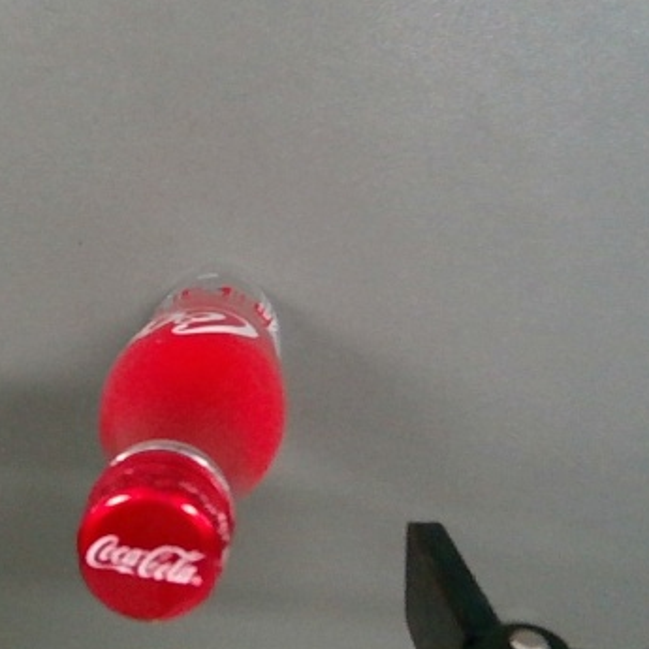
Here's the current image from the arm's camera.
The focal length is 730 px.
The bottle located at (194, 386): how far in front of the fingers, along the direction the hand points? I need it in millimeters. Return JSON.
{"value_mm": 20}
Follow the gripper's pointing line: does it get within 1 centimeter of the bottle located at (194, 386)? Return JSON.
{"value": false}
